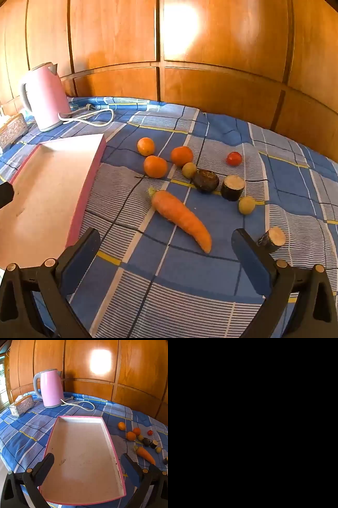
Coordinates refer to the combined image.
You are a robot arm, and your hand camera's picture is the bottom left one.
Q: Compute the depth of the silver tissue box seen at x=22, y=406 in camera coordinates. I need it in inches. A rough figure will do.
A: 15 inches, roughly.
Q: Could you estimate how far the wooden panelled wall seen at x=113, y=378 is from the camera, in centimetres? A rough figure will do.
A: It's roughly 43 centimetres from the lens.
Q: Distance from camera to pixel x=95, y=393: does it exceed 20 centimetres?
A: Yes.
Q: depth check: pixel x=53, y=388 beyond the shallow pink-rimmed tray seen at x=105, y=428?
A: Yes.
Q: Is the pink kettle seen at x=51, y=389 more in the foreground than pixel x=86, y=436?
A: No.
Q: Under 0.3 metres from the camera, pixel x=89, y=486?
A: Yes.
